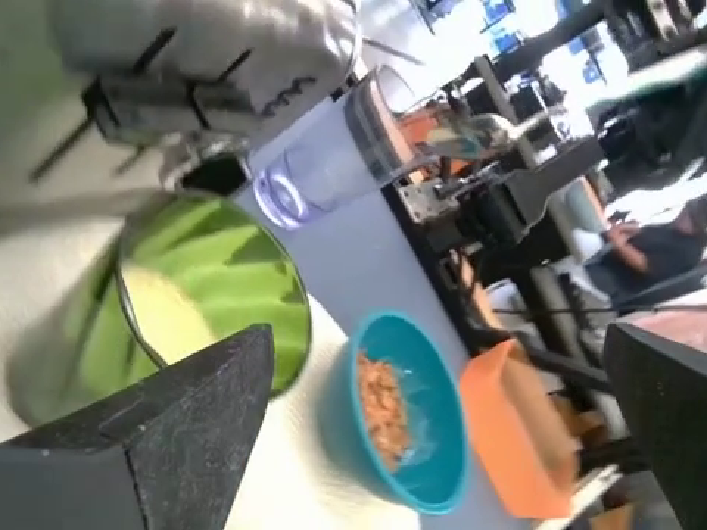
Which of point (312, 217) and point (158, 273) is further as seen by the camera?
point (312, 217)

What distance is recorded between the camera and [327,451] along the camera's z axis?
0.35 meters

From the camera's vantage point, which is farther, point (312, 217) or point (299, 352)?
point (312, 217)

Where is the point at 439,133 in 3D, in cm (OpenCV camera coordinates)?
(7.0, -10.6, 37.9)

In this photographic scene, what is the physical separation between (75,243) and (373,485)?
0.762ft

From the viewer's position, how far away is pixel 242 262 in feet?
0.78

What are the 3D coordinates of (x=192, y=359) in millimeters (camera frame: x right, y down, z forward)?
(-29, 17, 89)

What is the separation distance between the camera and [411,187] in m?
0.68

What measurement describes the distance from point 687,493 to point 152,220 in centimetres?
18.4

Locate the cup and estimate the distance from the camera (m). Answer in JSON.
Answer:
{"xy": [209, 296], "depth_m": 0.253}

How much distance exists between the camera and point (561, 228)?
0.90 meters

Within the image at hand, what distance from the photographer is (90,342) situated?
0.17 metres

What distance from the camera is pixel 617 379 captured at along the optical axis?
0.314ft

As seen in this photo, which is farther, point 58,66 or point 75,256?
point 75,256

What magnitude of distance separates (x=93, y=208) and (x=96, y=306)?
0.412 feet

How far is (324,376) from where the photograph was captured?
1.283ft

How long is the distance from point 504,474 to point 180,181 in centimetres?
47.4

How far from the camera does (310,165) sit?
1.351 feet
